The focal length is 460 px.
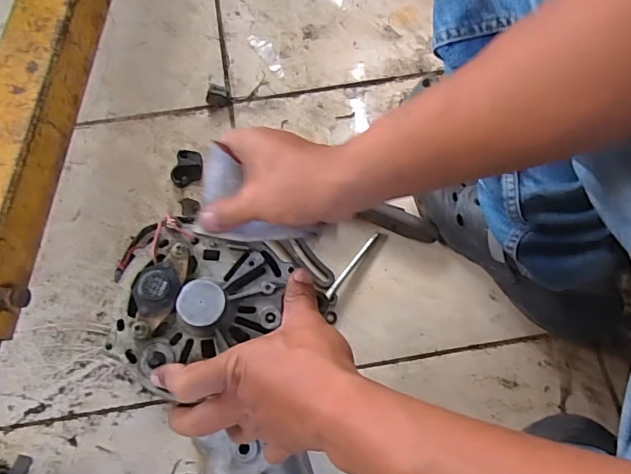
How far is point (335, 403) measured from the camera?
0.829 feet

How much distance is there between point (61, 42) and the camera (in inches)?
20.38

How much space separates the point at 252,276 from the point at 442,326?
12.31 inches

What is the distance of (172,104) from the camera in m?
0.692

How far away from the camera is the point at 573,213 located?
17.09 inches

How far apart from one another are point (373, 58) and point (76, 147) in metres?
0.463

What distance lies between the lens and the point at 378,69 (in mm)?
718

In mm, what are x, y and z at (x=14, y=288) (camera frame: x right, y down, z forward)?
(-300, 51, 458)

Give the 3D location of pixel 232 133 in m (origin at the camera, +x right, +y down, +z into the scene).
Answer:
(-0.064, -0.080, 0.358)

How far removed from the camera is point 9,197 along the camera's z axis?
1.493 feet

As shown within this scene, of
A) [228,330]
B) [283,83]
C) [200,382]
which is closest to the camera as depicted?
[200,382]

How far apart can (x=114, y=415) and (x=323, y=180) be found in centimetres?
41.9

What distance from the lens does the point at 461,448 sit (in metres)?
0.208

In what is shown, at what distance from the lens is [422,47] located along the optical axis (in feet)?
2.389

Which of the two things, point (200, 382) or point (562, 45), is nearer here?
point (562, 45)

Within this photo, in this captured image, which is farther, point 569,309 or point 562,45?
point 569,309

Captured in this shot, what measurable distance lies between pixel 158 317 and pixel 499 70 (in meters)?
0.277

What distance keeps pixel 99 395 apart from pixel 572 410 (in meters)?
0.559

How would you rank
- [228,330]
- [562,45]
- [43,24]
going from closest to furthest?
1. [562,45]
2. [228,330]
3. [43,24]

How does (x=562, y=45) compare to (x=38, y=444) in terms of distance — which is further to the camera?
(x=38, y=444)

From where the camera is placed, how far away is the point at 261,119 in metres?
0.690

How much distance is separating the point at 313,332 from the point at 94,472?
0.391 metres

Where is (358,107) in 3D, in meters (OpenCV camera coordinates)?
(0.064, -0.193, 0.691)
